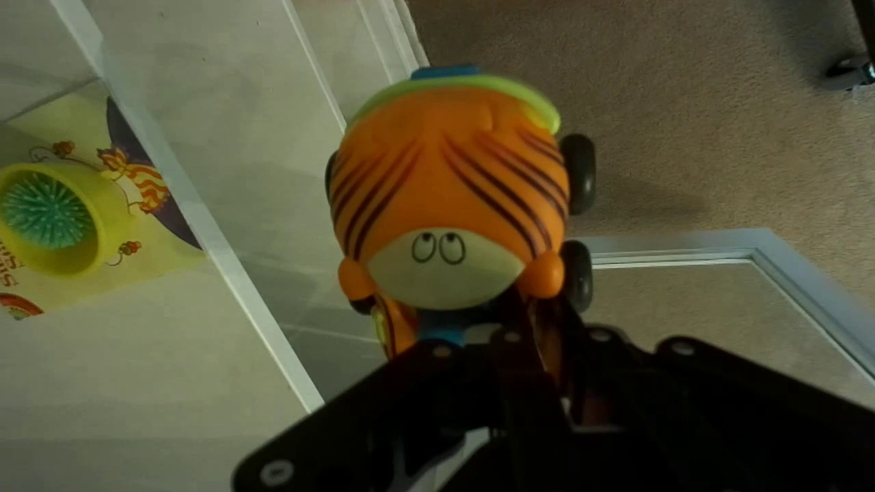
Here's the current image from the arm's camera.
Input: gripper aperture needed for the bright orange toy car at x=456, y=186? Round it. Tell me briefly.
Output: Around 9 cm, I'd say.
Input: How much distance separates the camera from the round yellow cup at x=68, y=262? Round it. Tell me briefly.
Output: 25 cm.
